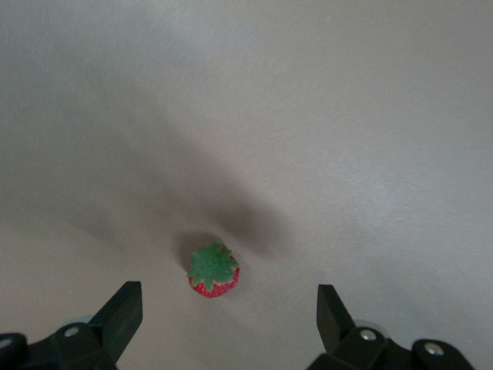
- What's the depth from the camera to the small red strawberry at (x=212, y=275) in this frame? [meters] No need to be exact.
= 0.18
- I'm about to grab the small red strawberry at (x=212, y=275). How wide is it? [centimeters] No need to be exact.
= 3
